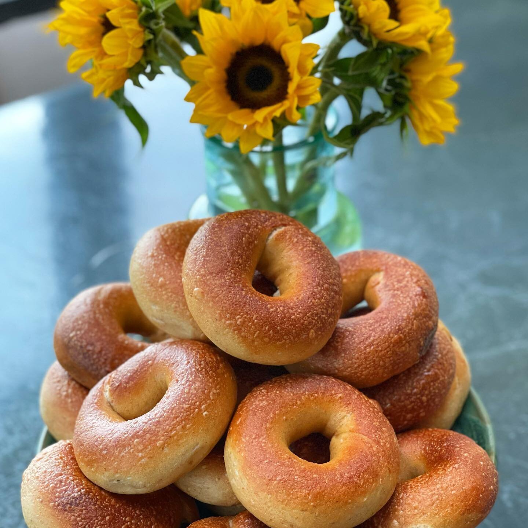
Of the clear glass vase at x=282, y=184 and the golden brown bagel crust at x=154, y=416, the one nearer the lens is the golden brown bagel crust.
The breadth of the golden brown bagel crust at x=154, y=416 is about 3.2 inches.
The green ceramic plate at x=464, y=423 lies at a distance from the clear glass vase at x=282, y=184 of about 9.5 inches.
